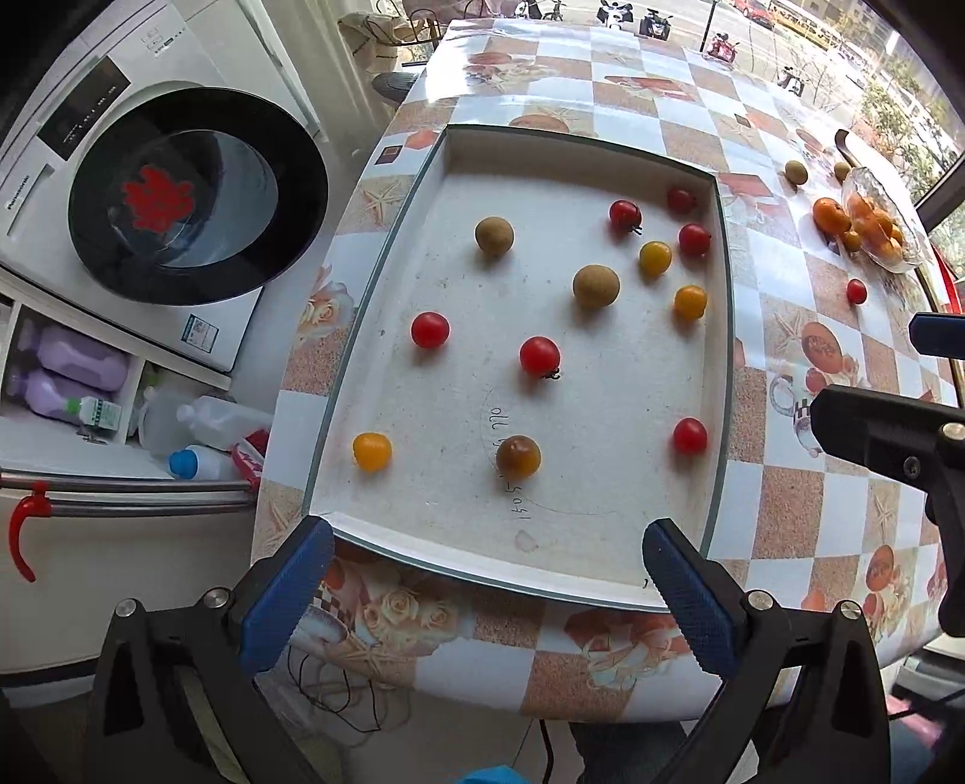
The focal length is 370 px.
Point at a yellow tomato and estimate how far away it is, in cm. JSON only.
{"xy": [690, 301], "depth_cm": 19.5}
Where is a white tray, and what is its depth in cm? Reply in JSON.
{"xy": [386, 283], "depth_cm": 21.5}
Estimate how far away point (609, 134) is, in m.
0.250
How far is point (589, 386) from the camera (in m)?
0.207
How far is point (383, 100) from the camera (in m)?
0.722
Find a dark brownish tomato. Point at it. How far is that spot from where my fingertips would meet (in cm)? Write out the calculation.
Where the fingertips would meet: at (485, 509), depth ~ 13.1 cm
Dark brownish tomato: at (517, 456), depth ~ 18.6 cm
Forward = object depth - fingertip depth = 18.6 - 13.1 = 5.5 cm
Right of the fingertips ~ 1.6 cm
Down from the fingertips ~ -1.2 cm
Straight-line distance = sqrt(forward**2 + right**2 + down**2) = sqrt(5.5**2 + 1.6**2 + (-1.2)**2) = 5.9 cm
